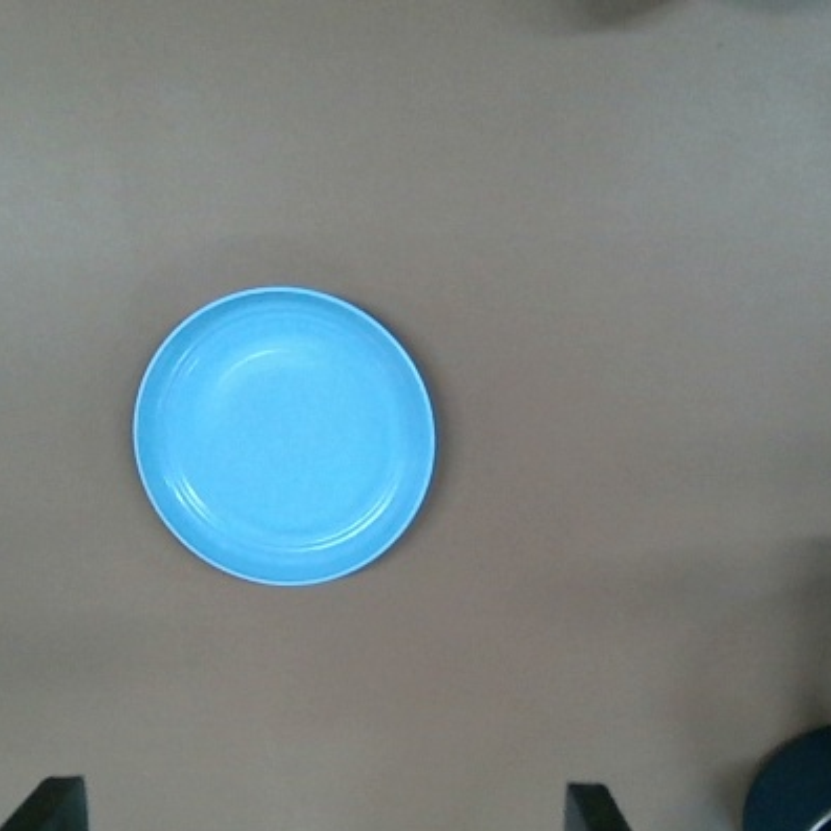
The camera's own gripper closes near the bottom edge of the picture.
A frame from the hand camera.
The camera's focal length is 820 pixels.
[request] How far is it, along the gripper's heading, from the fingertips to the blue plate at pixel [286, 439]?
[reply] 401 millimetres more.
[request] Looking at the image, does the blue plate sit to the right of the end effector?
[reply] no
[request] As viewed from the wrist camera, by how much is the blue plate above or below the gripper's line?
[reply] 60 millimetres up in the tool frame.
